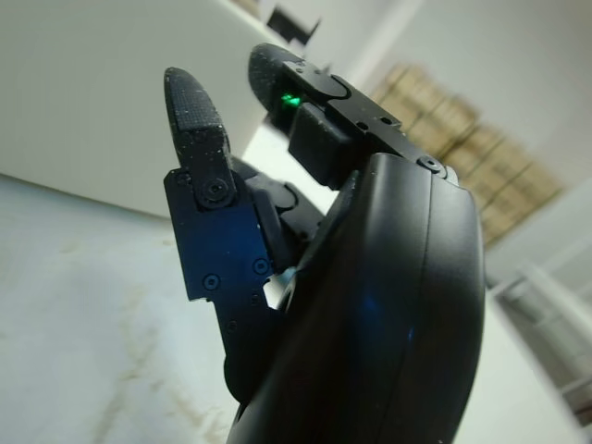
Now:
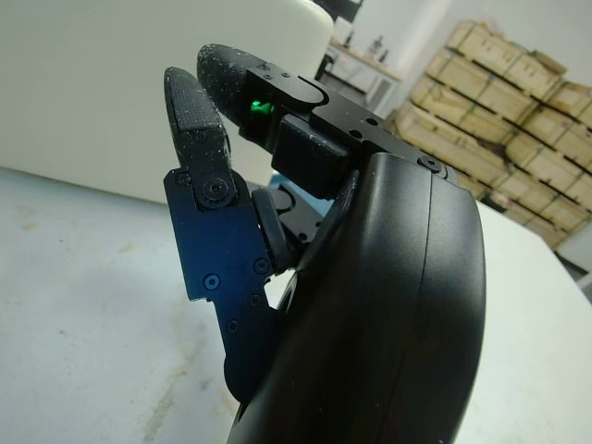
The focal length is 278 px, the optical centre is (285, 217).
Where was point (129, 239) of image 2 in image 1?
[75, 238]
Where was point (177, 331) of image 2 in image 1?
[126, 335]
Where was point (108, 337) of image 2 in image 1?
[52, 340]
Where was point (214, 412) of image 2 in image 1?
[165, 413]
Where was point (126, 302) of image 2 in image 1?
[71, 305]
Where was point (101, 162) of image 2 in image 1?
[49, 155]
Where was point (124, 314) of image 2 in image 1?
[69, 317]
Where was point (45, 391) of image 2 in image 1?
out of view
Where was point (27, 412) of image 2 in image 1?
out of view
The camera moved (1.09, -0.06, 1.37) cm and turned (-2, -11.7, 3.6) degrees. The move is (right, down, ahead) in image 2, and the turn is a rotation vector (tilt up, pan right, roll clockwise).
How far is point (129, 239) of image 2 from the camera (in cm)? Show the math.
In image 1: (75, 238)
Lens distortion: small
With the camera's turn undone = (75, 238) rotated by (2, 11.7, -3.6) degrees = (155, 236)
Shift in x = 155 − 129 = 26 px
Pixels from centre = 155 − 285 = -130 px
Depth = (focal length × move right − pixels from centre × move ahead) ÷ shift = (278 × 1.09 − (-130) × 1.37) ÷ 26 = (303.02 − (-178.1)) ÷ 26 = 481.12 ÷ 26 = 18.5 cm
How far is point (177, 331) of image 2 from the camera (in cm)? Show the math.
In image 1: (126, 335)
Lens distortion: small
With the camera's turn undone = (126, 335) rotated by (2, 11.7, -3.6) degrees = (202, 321)
Shift in x = 202 − 177 = 25 px
Pixels from centre = 202 − 285 = -83 px
Depth = (focal length × move right − pixels from centre × move ahead) ÷ shift = (278 × 1.09 − (-83) × 1.37) ÷ 25 = (303.02 − (-113.71)) ÷ 25 = 416.73 ÷ 25 = 16.7 cm
